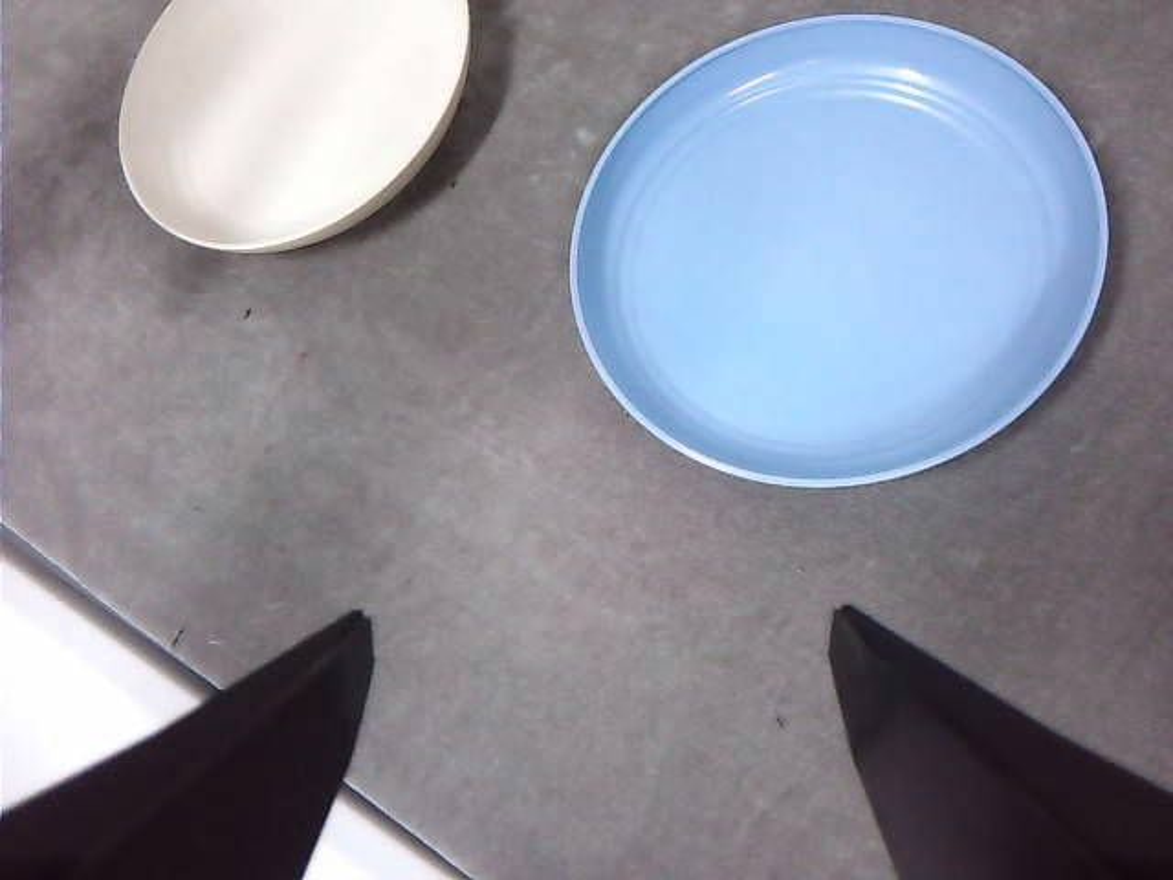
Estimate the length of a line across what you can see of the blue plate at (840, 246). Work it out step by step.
True size ≈ 19.8 cm
Edge pixels: (572, 251), (1106, 251)
Size in pixels = 1106 - 572 = 534 px
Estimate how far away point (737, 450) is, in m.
0.319
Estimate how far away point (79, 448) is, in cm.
41.9
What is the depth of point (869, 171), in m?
0.344
